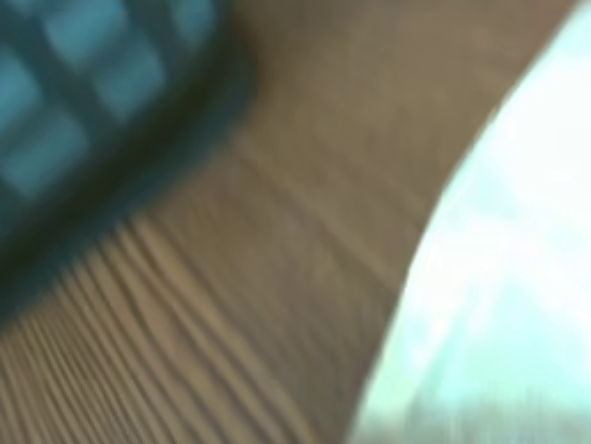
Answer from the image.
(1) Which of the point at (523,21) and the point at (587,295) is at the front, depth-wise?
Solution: The point at (587,295)
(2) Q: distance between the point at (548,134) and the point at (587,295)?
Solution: 0.05 meters
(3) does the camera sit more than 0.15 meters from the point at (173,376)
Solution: Yes
